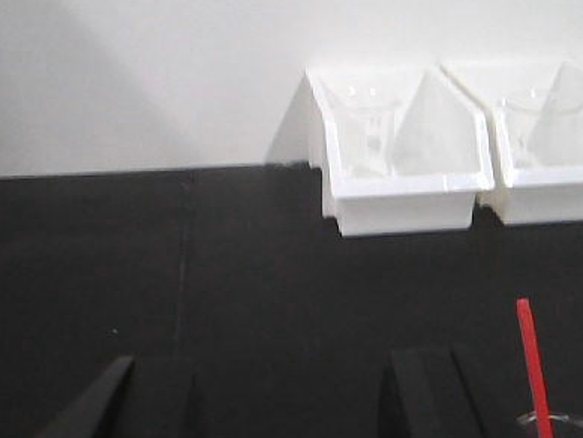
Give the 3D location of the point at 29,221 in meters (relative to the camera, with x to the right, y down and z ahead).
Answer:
(-0.270, 0.002, 0.765)

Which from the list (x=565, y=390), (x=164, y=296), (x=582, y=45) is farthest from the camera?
(x=582, y=45)

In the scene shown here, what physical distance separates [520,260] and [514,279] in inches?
1.41

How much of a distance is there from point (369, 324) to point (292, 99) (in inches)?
14.34

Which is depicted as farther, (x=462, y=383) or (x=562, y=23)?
(x=562, y=23)

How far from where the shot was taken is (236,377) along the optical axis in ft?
1.75

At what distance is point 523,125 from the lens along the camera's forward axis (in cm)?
72.0

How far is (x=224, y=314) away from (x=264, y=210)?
0.19m

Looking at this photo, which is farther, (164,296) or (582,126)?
(582,126)

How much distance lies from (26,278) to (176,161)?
272 millimetres

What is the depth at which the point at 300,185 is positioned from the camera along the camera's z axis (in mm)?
830

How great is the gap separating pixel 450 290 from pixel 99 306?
295 millimetres

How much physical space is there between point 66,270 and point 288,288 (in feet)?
0.67

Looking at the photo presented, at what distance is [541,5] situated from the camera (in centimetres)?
85.1

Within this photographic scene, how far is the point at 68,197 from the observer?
81.8 cm

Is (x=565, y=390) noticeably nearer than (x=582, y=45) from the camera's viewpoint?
Yes

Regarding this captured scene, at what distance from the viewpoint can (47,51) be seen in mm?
815

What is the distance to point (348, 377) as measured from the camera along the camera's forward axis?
20.81 inches

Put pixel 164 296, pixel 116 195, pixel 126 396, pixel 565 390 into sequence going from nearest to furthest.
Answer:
pixel 126 396, pixel 565 390, pixel 164 296, pixel 116 195

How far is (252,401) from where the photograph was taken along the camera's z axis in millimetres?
508

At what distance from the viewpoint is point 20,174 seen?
873mm

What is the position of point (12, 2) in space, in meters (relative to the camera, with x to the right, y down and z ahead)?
(-0.296, -0.230, 0.790)

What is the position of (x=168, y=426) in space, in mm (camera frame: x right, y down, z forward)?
(-16, 27, 97)
